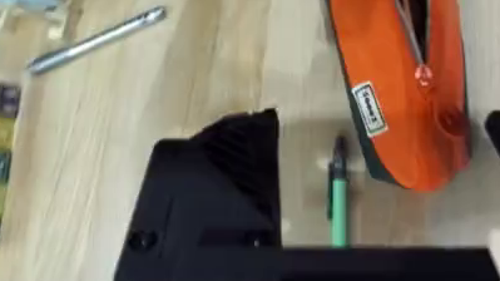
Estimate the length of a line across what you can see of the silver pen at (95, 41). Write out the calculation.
Physical size ≈ 14.4 cm
Edge pixels: (28, 70), (167, 11)
Apparent size = √((167 - 28)² + (70 - 11)²) = 151 px
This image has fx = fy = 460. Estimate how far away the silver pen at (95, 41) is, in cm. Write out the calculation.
Depth = focal length × physical size / apparent size = 460 × 14.4 / 151 = 43.9 cm
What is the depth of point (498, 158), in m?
0.340
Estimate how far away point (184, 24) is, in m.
0.415
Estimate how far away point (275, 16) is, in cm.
39.9
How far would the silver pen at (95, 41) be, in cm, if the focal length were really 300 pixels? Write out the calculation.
Depth = focal length × physical size / apparent size = 300 × 14.4 / 151 = 28.6 cm
